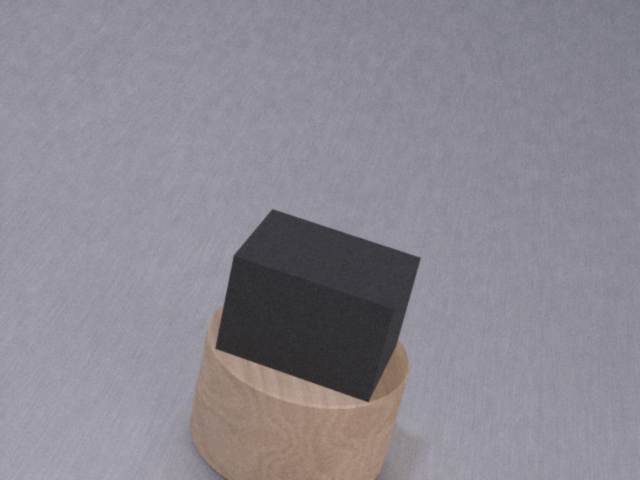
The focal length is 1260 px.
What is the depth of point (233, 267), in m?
0.29
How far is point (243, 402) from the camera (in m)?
0.30
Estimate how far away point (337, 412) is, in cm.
29.5
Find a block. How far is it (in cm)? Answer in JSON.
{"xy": [316, 303], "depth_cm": 29.1}
